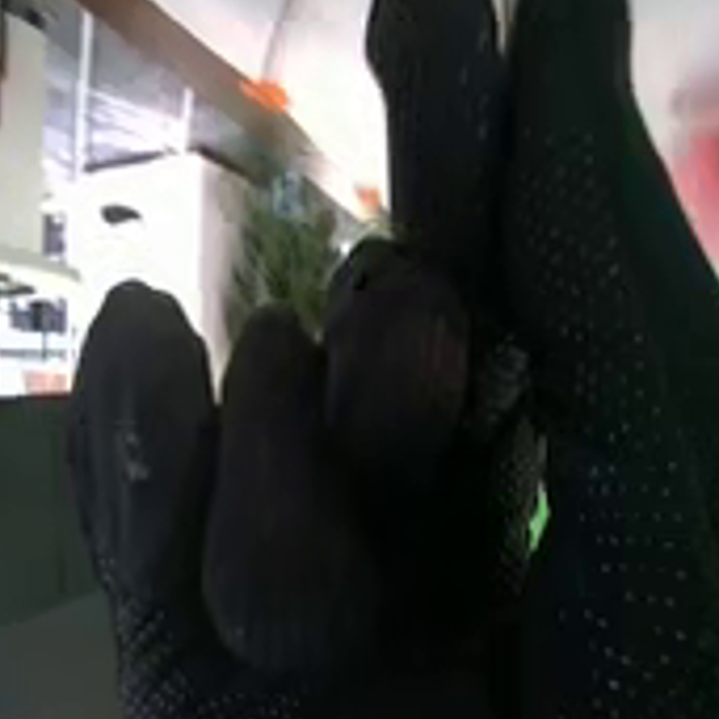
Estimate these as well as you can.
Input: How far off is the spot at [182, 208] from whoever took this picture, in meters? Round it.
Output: 2.93 meters
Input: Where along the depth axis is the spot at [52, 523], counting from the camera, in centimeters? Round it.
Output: 60 centimeters
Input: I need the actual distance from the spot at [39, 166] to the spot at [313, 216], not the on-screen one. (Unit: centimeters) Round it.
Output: 159 centimeters
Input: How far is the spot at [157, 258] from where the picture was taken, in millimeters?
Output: 2968 millimeters
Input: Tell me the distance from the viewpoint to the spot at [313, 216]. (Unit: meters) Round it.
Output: 3.12 meters
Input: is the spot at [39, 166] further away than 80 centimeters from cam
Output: yep
